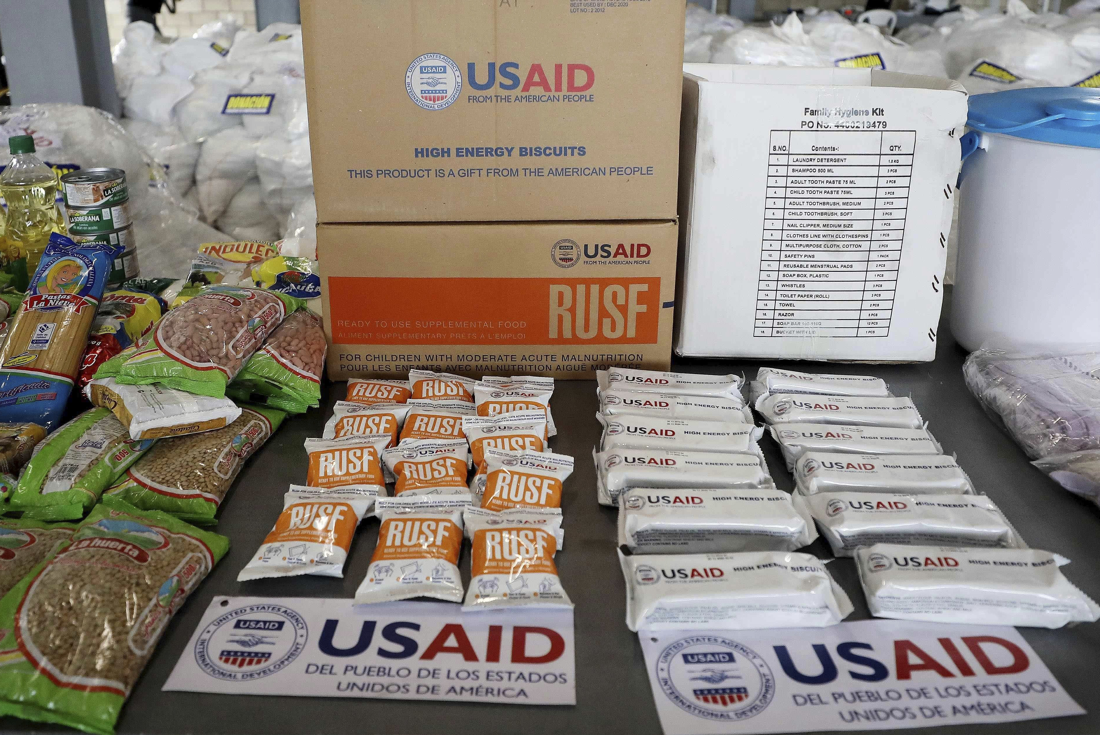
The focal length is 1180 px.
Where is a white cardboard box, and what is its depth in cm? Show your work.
Position in the image: (815, 211)
Endpoints: (780, 356), (848, 70)
Span in the image = sqrt((848 - 780)^2 + (356 - 70)^2) = 294 px
Physical span: about 31.7 cm
Depth = focal length * physical span / span in the image = 1180 * 31.7 / 294 = 127.2 cm
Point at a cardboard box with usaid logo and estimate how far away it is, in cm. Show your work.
Position in the image: (498, 297)
Endpoints: (324, 297), (673, 294)
Span in the image = sqrt((673 - 324)^2 + (297 - 294)^2) = 349 px
Physical span: about 37.5 cm
Depth = focal length * physical span / span in the image = 1180 * 37.5 / 349 = 126.8 cm
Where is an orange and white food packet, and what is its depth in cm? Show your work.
Position in the image: (310, 534)
Endpoints: (238, 581), (366, 491)
Span in the image = sqrt((366 - 238)^2 + (581 - 491)^2) = 156 px
Physical span: about 13.3 cm
Depth = focal length * physical span / span in the image = 1180 * 13.3 / 156 = 100.6 cm
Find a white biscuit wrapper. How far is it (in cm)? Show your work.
Position in the image: (729, 591)
Endpoints: (626, 589), (846, 595)
Span in the image = sqrt((846 - 626)^2 + (595 - 589)^2) = 220 px
Physical span: about 17.3 cm
Depth = focal length * physical span / span in the image = 1180 * 17.3 / 220 = 92.8 cm
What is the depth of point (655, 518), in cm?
100.6
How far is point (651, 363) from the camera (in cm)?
131.1
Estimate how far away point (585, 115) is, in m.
1.19
